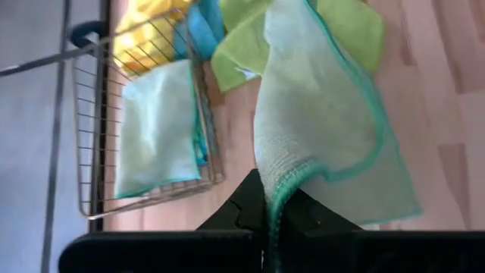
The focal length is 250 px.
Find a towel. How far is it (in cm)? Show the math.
Location: (157, 155)
Endpoints: (153, 69), (158, 186)
Size in the image = √((158 − 153)² + (186 − 69)²) = 117 px
Real size ≈ 20.7 cm
Distance from the camera = focal length × real size / size in the image = 250 × 20.7 / 117 = 44.2 cm
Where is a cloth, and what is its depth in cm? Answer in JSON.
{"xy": [354, 22], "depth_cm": 37.7}
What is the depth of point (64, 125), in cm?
180.2
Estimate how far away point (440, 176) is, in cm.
34.0
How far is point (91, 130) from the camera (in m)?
0.55
